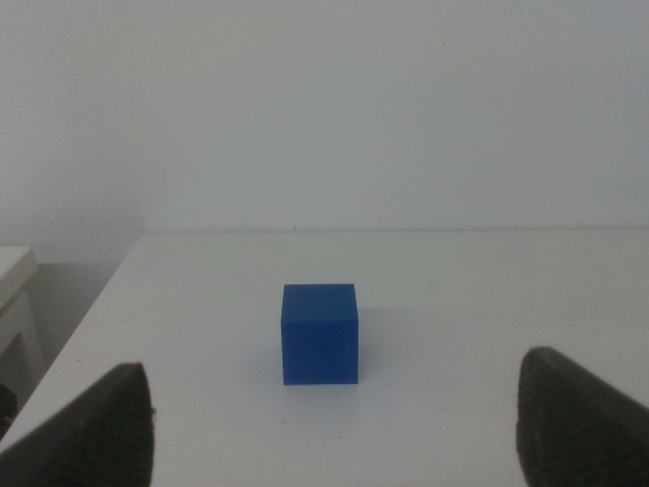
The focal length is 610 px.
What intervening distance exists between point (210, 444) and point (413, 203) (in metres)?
0.354

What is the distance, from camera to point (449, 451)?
365mm

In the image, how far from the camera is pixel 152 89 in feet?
1.944

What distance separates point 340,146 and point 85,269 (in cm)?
31.3

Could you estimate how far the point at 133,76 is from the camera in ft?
1.927

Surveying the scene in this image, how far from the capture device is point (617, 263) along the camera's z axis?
57.9 cm

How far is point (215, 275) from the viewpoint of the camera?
1.896 feet

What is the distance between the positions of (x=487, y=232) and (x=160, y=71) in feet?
1.214

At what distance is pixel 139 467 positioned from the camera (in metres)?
0.110

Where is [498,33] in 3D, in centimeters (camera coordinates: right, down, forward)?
(16.0, -19.4, 56.8)

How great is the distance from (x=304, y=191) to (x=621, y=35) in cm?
33.1

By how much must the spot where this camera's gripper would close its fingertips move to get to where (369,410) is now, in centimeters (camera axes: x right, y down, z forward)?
(2.6, 7.8, 28.0)

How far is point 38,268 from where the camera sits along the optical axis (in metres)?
0.678

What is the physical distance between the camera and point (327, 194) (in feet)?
2.096

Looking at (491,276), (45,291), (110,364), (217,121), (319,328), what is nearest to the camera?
(319,328)

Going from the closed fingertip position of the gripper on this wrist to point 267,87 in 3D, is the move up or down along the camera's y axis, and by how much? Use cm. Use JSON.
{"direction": "up", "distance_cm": 18.2}

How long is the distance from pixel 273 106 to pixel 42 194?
0.261 m

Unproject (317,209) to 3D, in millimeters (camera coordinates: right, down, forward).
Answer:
(-8, -36, 646)

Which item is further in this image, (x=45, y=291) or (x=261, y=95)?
(x=45, y=291)

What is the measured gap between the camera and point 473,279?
558 millimetres

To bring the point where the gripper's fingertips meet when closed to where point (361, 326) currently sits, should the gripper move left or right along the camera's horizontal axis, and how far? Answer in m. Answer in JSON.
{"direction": "right", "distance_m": 0.027}

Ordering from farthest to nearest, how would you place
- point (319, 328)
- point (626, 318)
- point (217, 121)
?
point (217, 121), point (626, 318), point (319, 328)

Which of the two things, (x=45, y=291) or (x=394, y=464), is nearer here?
(x=394, y=464)

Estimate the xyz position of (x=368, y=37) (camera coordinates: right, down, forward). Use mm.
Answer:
(41, -191, 570)

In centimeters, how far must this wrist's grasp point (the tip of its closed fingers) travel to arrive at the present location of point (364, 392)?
30.5

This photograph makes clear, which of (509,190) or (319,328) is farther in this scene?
(509,190)

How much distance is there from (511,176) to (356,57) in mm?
200
